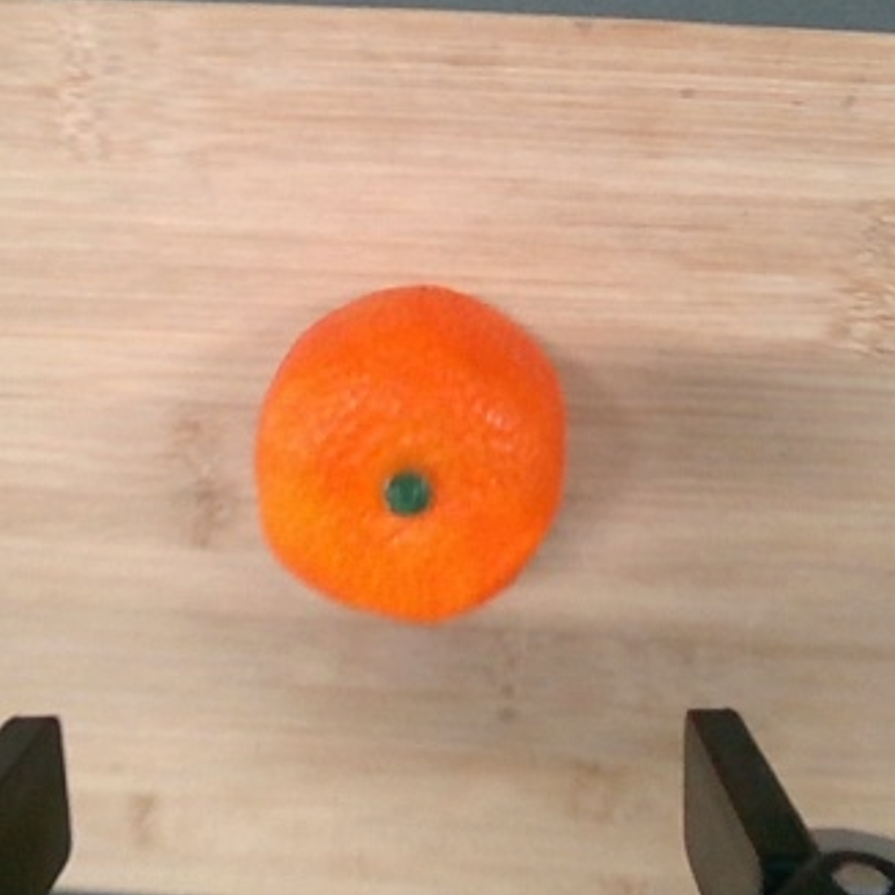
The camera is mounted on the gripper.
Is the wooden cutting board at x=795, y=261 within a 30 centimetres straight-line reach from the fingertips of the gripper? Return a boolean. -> True
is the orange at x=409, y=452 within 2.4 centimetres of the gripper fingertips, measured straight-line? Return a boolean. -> False
